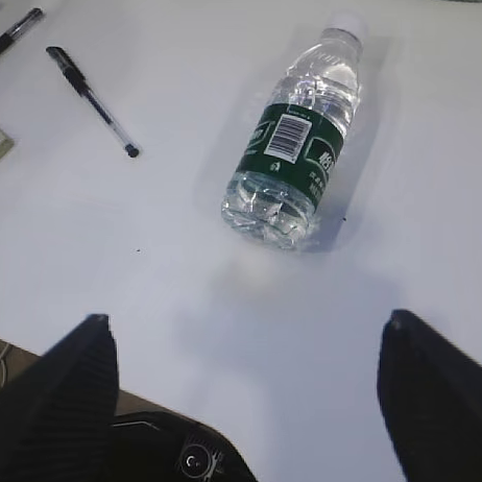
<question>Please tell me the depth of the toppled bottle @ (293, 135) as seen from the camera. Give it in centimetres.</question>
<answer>32.7 centimetres</answer>
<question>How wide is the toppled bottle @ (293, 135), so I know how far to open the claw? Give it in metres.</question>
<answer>0.057 metres</answer>
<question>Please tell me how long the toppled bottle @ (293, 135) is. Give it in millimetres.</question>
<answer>178 millimetres</answer>
